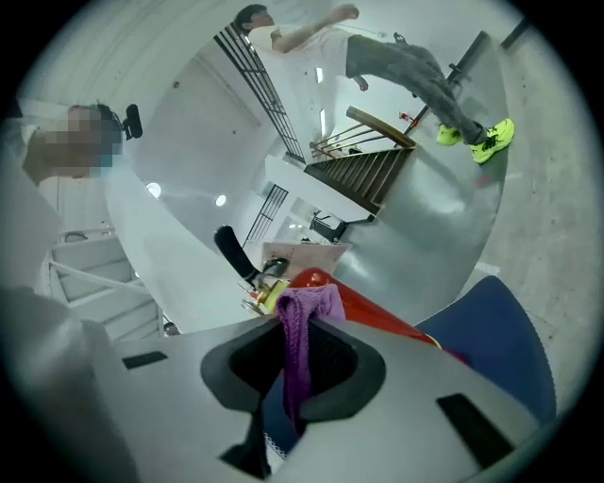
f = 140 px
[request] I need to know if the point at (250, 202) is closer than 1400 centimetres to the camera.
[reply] Yes.
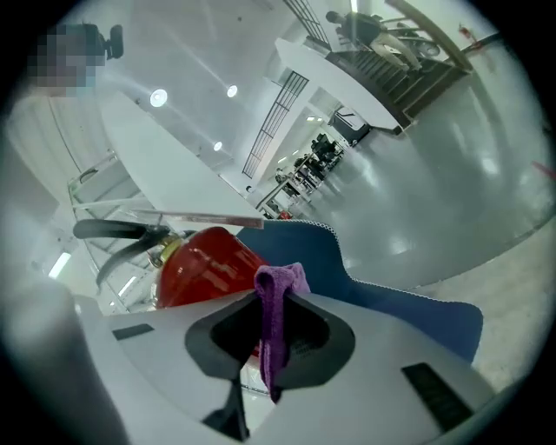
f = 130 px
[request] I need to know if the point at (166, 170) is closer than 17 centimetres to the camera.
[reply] No.
